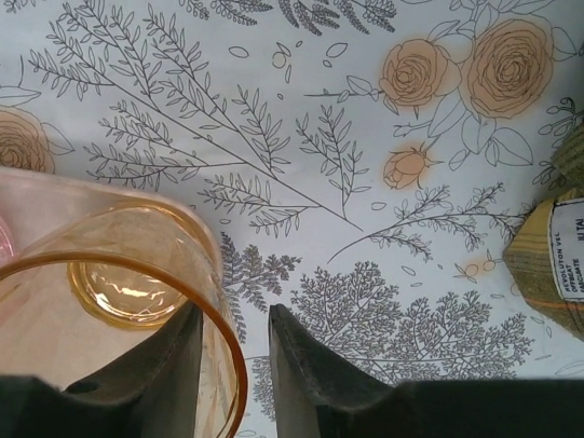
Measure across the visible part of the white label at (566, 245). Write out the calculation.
Real span ~ 4.2 cm
Edge pixels: (566, 202), (566, 299)
Span in the image = 299 - 202 = 97 px
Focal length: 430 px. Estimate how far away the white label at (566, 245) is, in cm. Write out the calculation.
Distance = focal length * real span / span in the image = 430 * 4.2 / 97 = 18.6 cm
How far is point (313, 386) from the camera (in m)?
0.075
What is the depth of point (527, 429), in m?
0.033
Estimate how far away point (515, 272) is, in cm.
20.4
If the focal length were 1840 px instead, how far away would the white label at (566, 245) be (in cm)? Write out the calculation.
Distance = focal length * real span / span in the image = 1840 * 4.2 / 97 = 79.7 cm
